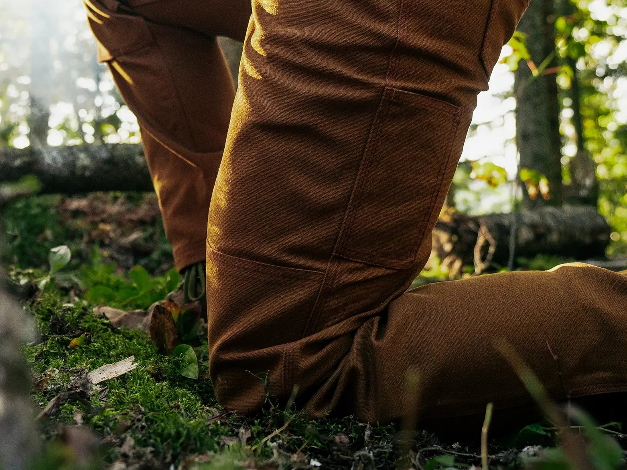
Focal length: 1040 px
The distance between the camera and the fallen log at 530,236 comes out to 269 cm.
